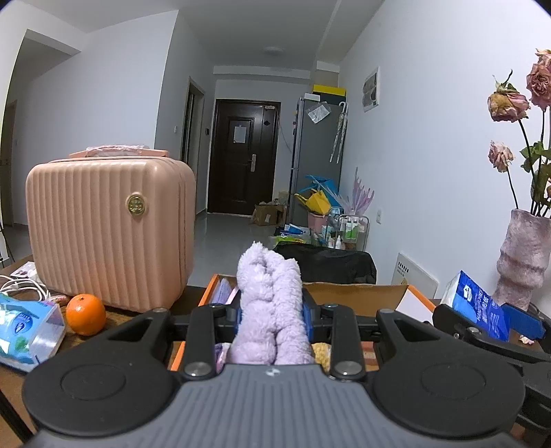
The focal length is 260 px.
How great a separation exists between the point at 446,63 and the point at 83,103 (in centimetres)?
332.9

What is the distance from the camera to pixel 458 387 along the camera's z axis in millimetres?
42

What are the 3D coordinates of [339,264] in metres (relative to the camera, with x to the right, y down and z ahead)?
(0.284, 0.150, 1.107)

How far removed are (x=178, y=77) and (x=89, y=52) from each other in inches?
50.73

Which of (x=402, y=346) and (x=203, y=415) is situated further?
(x=402, y=346)

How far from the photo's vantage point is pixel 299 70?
3785 mm

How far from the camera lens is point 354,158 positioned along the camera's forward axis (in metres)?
2.361

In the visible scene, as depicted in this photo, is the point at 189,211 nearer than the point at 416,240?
Yes

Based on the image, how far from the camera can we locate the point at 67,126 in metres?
2.124

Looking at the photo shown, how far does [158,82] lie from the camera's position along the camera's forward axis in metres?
2.109

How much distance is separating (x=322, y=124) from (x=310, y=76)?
1670mm

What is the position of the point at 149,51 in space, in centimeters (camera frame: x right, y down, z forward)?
(-131.6, -189.0, 200.0)

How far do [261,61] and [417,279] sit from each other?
3990 millimetres

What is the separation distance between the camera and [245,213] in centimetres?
475.3

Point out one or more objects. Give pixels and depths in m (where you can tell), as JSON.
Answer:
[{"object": "open cardboard box", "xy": [355, 293], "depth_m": 0.393}, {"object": "wipes pack", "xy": [27, 327]}, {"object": "rolled lilac plush towel", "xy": [269, 303], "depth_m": 0.116}, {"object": "tabletop", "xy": [193, 296], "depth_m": 0.437}, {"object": "pink ribbed case", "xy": [106, 234], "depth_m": 0.304}]

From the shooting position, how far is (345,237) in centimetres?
181.4

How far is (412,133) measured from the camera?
125.6cm

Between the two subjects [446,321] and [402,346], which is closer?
[402,346]
